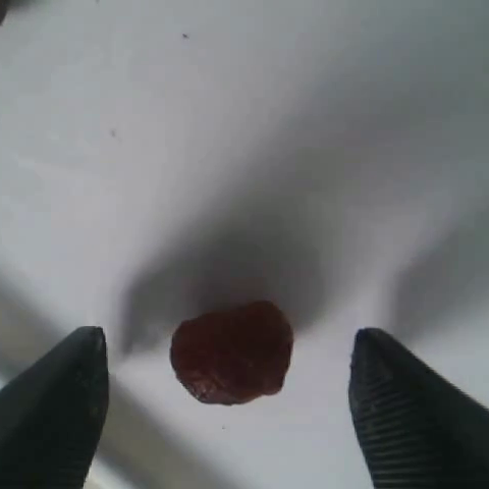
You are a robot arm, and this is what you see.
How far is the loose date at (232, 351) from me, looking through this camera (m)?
0.110 m
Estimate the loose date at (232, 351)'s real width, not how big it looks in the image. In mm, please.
29 mm
